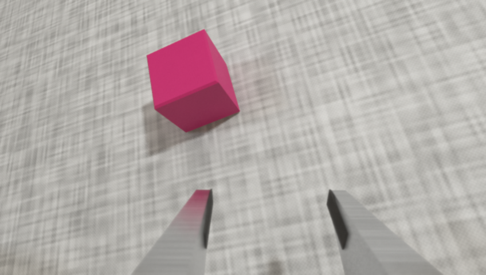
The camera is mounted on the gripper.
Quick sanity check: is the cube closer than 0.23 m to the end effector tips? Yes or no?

yes

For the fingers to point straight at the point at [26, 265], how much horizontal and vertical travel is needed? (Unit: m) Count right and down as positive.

-0.174, +0.114

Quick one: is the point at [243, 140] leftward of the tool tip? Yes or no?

yes

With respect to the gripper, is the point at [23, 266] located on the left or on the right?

left

